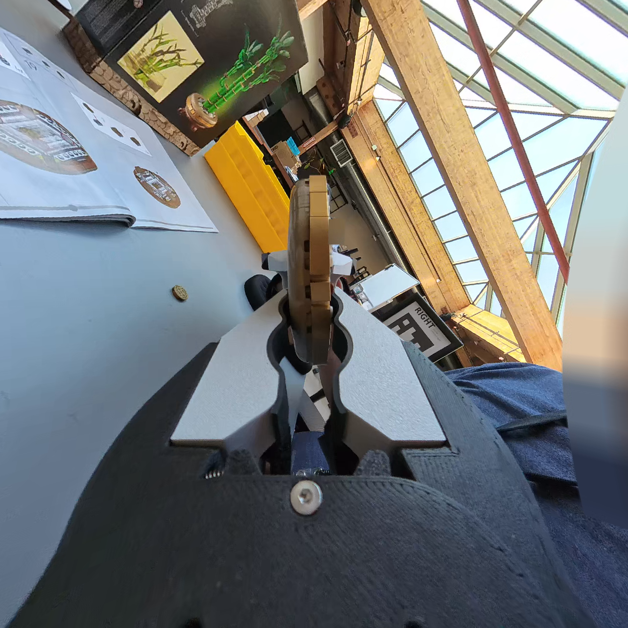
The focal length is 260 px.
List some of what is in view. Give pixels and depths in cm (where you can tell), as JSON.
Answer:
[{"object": "grey table", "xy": [68, 340], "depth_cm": 14.3}, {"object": "glass roof", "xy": [535, 139]}]

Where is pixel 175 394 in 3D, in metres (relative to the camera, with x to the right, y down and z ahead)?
(-0.040, 0.023, 0.076)

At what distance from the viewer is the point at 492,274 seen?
442.0cm

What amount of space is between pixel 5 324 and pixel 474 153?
519.6cm

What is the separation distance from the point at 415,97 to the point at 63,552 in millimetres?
5175

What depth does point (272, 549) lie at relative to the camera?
44 mm

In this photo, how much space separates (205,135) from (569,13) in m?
6.514

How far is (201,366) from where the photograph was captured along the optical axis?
0.085 metres

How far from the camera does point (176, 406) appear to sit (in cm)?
7.2

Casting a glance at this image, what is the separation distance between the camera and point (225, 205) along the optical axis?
1.760ft

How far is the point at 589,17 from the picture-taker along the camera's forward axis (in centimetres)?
372.1

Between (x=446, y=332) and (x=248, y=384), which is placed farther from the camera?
(x=446, y=332)

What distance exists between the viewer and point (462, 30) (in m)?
4.794

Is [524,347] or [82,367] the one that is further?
[524,347]

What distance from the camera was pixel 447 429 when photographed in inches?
2.59

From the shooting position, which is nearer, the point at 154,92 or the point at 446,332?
the point at 154,92

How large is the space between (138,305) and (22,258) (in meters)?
0.066

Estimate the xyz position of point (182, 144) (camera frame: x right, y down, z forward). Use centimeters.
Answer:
(-22.4, -29.0, 44.9)
